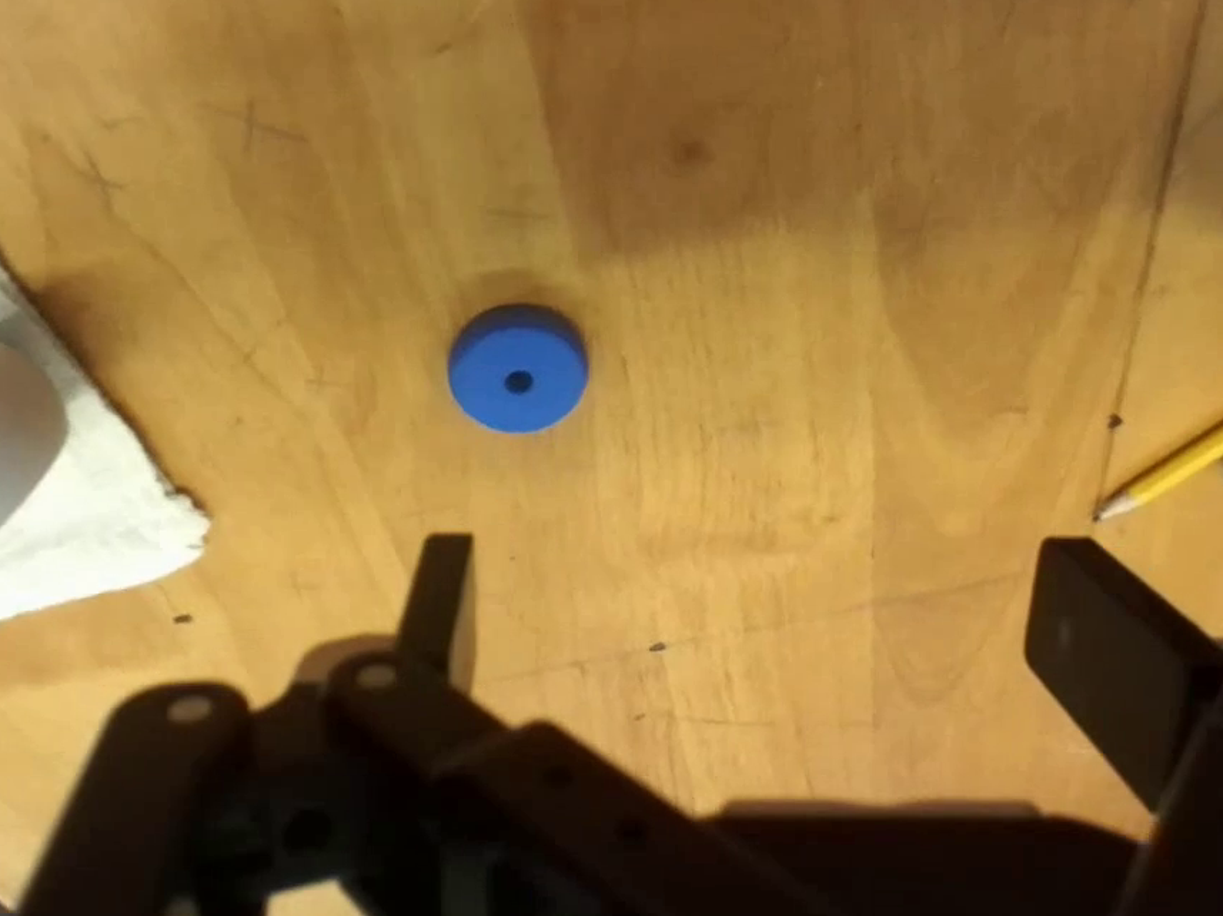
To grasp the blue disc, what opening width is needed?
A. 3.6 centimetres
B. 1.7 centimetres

A. 3.6 centimetres

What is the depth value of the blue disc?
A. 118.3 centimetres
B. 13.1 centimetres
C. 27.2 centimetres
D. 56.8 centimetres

C. 27.2 centimetres

